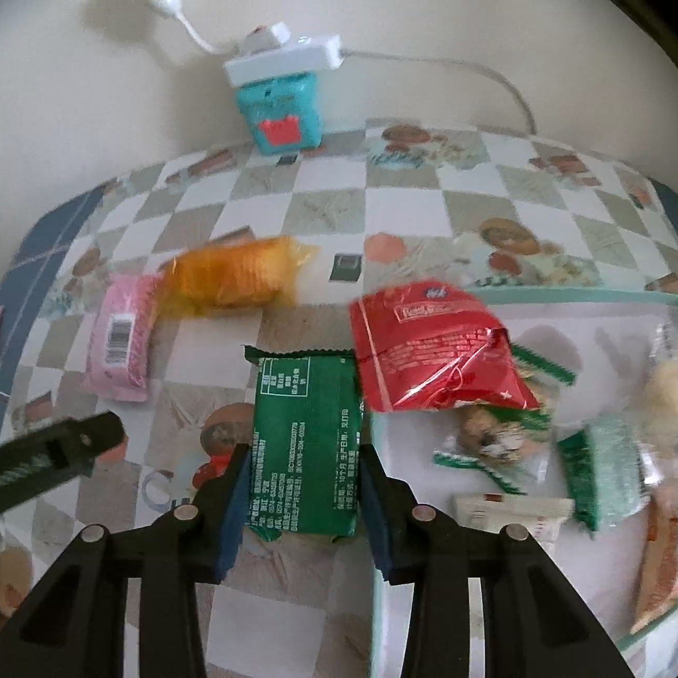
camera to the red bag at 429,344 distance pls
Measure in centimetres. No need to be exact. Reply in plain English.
From the viewpoint of this photo, the red bag at 429,344 is 12 centimetres away.
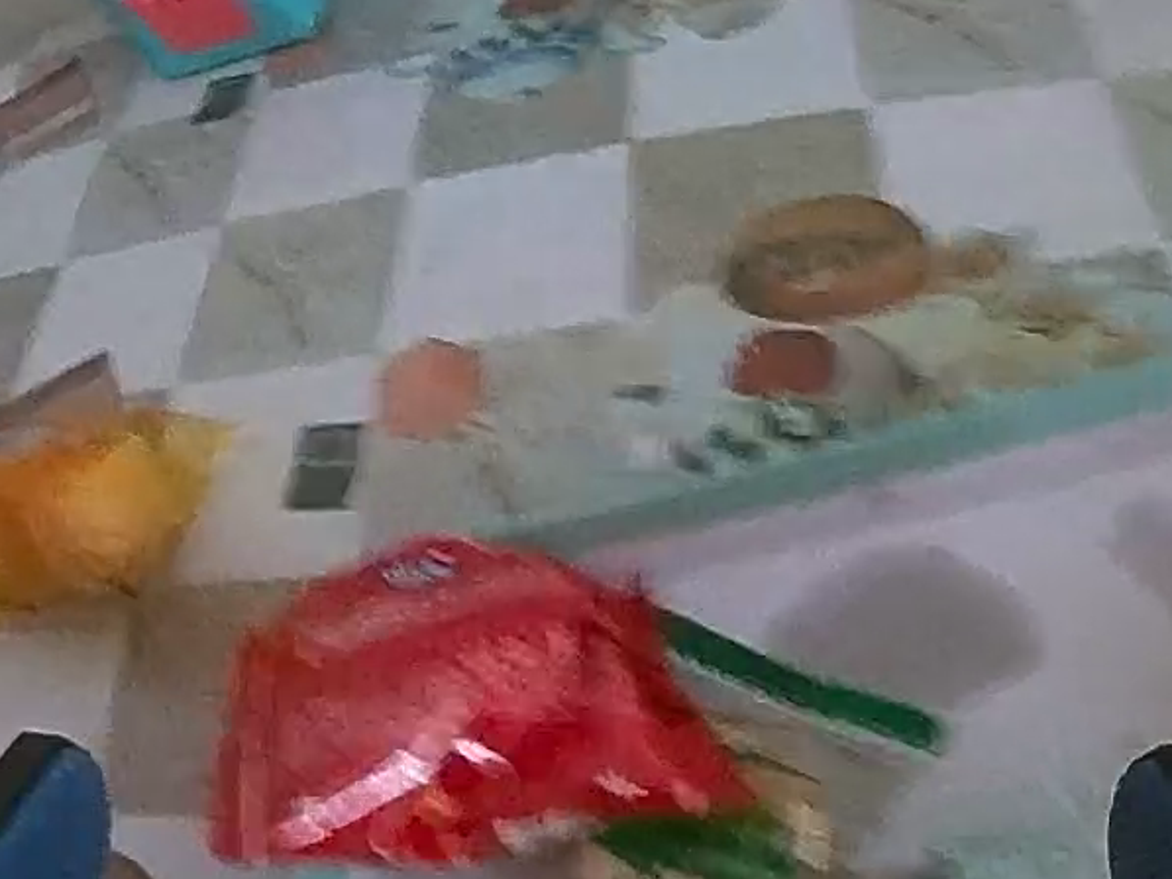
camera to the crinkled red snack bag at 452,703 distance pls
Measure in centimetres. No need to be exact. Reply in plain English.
From the viewpoint of this photo, the crinkled red snack bag at 452,703 is 19 centimetres away.
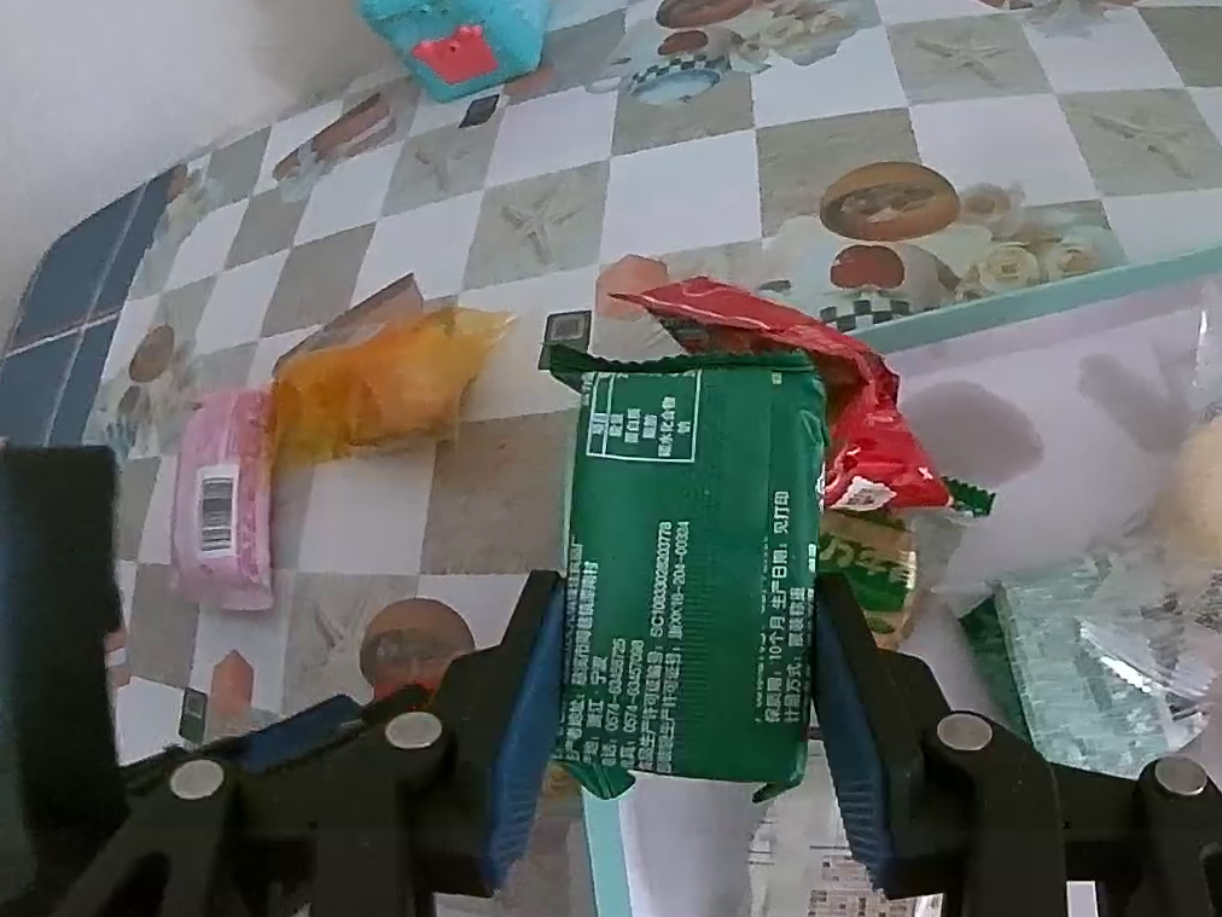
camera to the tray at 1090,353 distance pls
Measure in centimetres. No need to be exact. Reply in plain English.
From the viewpoint of this photo, the tray at 1090,353 is 22 centimetres away.
